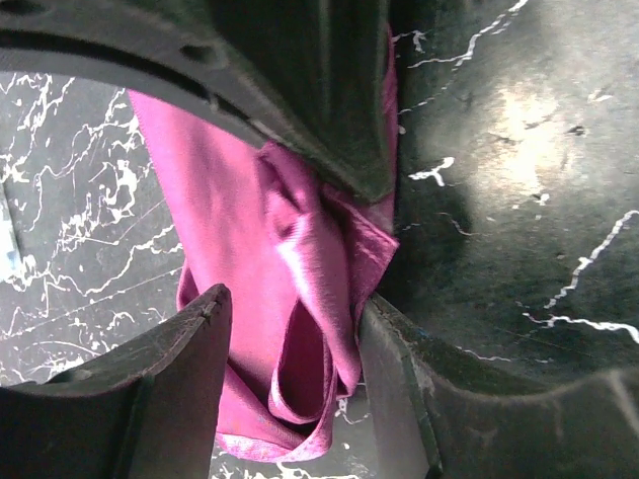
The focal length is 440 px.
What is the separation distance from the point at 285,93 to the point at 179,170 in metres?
0.101

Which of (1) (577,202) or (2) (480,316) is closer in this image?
(1) (577,202)

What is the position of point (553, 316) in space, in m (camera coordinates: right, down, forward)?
(0.072, 0.024, 0.138)

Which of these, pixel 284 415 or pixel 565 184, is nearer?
pixel 565 184

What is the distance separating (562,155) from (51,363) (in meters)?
0.430

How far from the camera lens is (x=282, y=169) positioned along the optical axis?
121 mm

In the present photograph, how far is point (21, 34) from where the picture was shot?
0.084m

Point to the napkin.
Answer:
[284, 248]

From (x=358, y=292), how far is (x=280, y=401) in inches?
2.56

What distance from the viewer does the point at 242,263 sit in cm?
19.4

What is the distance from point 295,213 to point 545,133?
7.9 centimetres

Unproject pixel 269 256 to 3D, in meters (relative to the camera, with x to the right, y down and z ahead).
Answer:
(-0.021, 0.007, 0.187)

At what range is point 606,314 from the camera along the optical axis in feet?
0.424

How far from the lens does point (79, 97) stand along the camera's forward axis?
0.291 meters

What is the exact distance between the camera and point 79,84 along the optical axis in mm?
288

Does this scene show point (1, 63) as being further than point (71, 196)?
No

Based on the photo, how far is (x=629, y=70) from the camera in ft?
0.389

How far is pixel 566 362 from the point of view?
0.137 meters
